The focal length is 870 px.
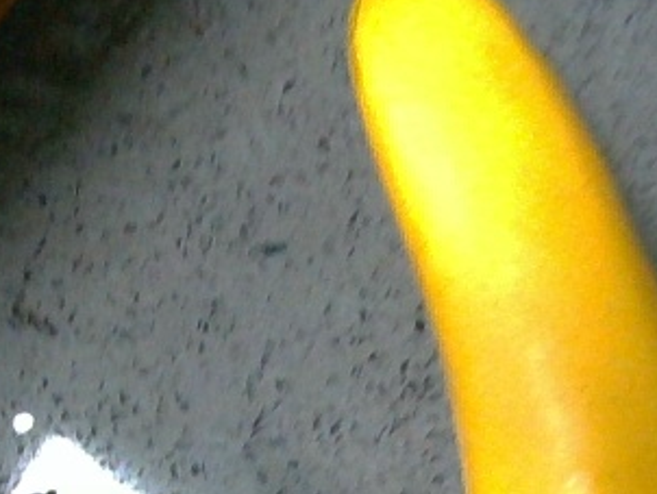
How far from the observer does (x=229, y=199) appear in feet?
0.601

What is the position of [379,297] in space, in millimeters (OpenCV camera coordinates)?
(10, 10, 171)

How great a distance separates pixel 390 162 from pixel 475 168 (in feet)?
0.053

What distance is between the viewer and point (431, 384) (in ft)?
0.538

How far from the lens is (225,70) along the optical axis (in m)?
0.194

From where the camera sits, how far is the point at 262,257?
0.581ft

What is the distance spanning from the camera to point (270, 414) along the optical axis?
0.167m

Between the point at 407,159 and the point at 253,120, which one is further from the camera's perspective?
the point at 253,120

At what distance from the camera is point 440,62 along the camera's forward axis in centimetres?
14.5

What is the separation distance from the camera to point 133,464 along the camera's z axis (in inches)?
6.60

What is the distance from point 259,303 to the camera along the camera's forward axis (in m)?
0.174

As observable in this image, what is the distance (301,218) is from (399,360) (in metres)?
0.036

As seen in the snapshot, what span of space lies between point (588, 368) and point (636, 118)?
0.241 feet

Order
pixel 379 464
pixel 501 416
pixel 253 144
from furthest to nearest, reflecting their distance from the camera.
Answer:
pixel 253 144
pixel 379 464
pixel 501 416

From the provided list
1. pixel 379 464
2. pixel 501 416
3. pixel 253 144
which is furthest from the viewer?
pixel 253 144

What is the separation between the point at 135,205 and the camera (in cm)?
18.6

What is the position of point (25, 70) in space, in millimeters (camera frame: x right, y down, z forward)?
(-70, -41, 203)

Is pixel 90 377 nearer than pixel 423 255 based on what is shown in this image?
No

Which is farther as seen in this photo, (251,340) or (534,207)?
(251,340)

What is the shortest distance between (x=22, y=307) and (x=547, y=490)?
116mm

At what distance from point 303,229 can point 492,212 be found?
5.3cm

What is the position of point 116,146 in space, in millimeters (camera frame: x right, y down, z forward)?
(-47, -22, 192)
